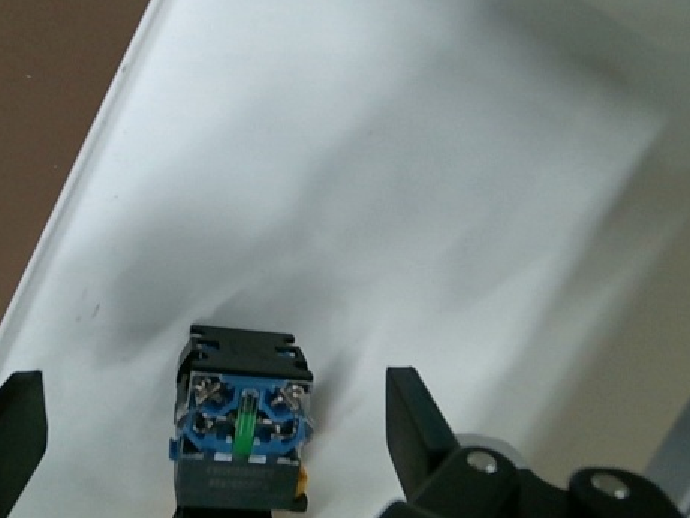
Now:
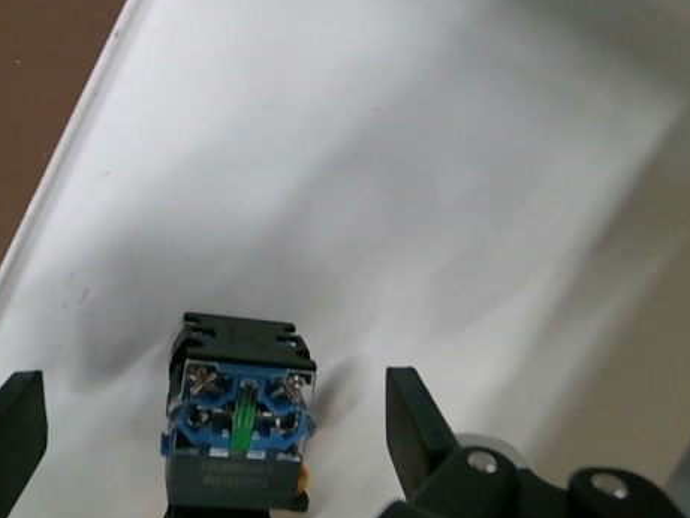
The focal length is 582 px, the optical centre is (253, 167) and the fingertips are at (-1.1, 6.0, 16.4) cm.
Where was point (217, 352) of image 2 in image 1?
[220, 364]
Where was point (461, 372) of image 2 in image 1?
[470, 346]
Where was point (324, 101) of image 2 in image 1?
[317, 121]
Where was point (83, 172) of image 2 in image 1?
[94, 196]
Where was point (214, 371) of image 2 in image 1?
[217, 382]
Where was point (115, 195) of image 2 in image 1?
[125, 215]
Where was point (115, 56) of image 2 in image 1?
[123, 88]
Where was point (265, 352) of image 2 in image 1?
[266, 363]
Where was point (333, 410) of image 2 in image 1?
[332, 412]
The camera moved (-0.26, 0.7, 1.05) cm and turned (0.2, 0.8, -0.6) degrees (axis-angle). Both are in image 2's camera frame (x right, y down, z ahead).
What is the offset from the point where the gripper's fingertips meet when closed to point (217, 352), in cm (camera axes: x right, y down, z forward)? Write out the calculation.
Match in image 1: (220, 364)
Lens distortion: small
With the camera's turn undone = (220, 364) rotated by (-0.2, -0.8, 0.6) degrees = (210, 366)
Disparity in y = 366 − 352 = 14 px
Pixels from centre = 366 − 167 = 199 px
Depth = (focal length × move down − pixels from centre × move ahead) / disparity = (582 × 0.7 − 199 × 1.05) / 14 = (407.4 − 208.95) / 14 = 198.45 / 14 = 14.2 cm
Right of the camera = (x − centre x) × depth / focal length = (217 − 253) × 14.2 / 582 = -0.9 cm
Down from the camera = (y − centre y) × depth / focal length = (352 − 167) × 14.2 / 582 = 4.5 cm
Offset = (right, down, depth) − fingertips = (-0.9, 4.5, 14.2) − (-1.1, 6.0, 16.4) = (0.2, -1.5, -2.2) cm
Between the fingers? maybe
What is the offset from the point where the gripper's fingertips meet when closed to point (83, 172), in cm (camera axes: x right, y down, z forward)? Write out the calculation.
Match in image 1: (94, 196)
Lens distortion: small
With the camera's turn undone = (94, 196) rotated by (-0.2, -0.8, 0.6) degrees = (85, 196)
Disparity in y = 196 − 172 = 24 px
Pixels from centre = 196 − 167 = 29 px
Depth = (focal length × move down − pixels from centre × move ahead) / disparity = (582 × 0.7 − 29 × 1.05) / 24 = (407.4 − 30.45) / 24 = 376.95 / 24 = 15.7 cm
Right of the camera = (x − centre x) × depth / focal length = (83 − 253) × 15.7 / 582 = -4.6 cm
Down from the camera = (y − centre y) × depth / focal length = (172 − 167) × 15.7 / 582 = 0.1 cm
Offset = (right, down, depth) − fingertips = (-4.6, 0.1, 15.7) − (-1.1, 6.0, 16.4) = (-3.5, -5.9, -0.7) cm
Between the fingers? no
